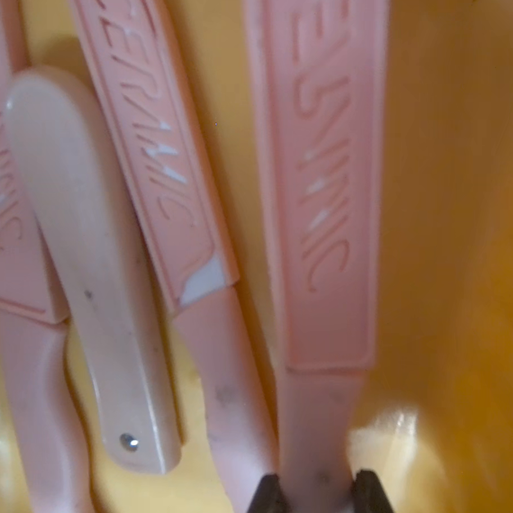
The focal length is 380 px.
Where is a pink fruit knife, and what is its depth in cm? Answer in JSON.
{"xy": [122, 17], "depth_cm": 8.5}
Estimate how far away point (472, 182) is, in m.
0.088
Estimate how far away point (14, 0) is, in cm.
8.7
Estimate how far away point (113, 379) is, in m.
0.109
